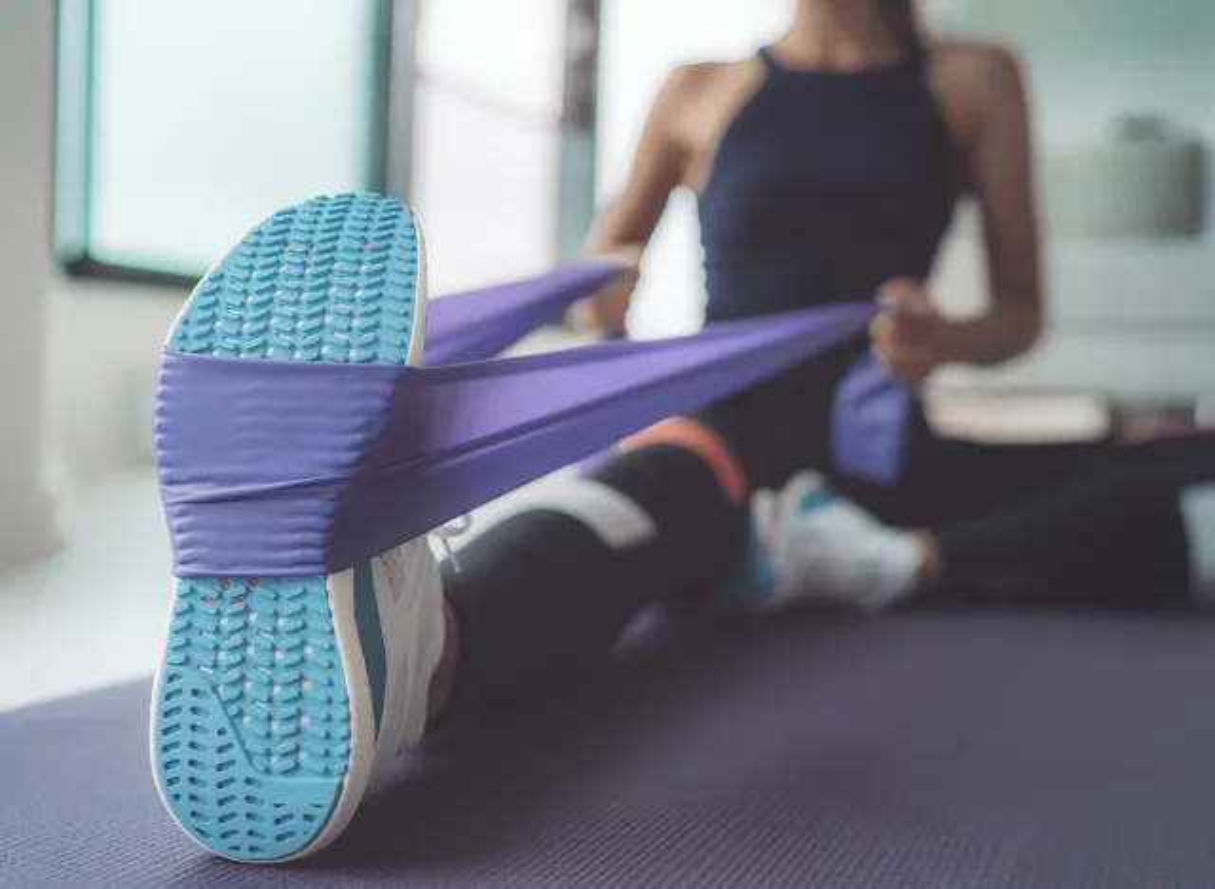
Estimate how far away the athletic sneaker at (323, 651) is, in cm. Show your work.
Edge pixels: (302, 203), (302, 857)
Actual span parallel to the image plane ~ 27.9 cm
Apparent span = 857 - 203 = 654 px
Focal length ~ 1320 px
Distance from the camera = focal length * actual span / apparent span = 1320 * 27.9 / 654 = 56.3 cm
